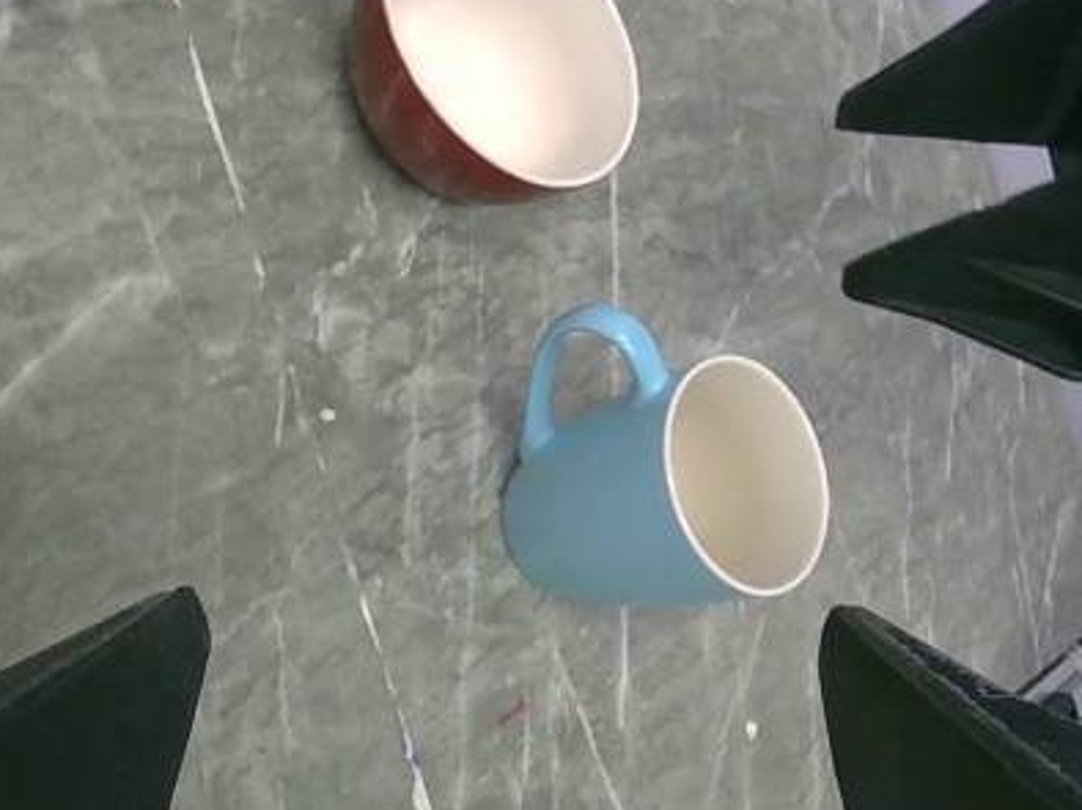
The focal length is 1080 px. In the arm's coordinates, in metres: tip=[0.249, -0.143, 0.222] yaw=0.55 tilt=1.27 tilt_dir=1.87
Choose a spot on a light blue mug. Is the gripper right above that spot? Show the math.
Light blue mug: at (638, 498)
Going straight down, the gripper lands at: (61, 722)
Error right in the image ≈ 0.142 m
Error up in the image ≈ 0.077 m
Image right, in the arm's axes = (cos(yaw), sin(yaw)) = (cos(0.55), sin(0.55)) = (0.853, 0.523)
Image up, in the arm's axes = (-sin(yaw), cos(yaw)) = (-0.523, 0.853)
Move = error right × image right + error up × image up = 0.142 × (0.853, 0.523) + 0.077 × (-0.523, 0.853) = (0.081, 0.140) m
Target = tip + move = (0.249, -0.143) + (0.081, 0.140) = (0.330, -0.003) m
Length of the move = √(0.081² + 0.140²) = 0.162 m
Lined up (within 0.02 m)? 0.162 ≥ 0.02, so no
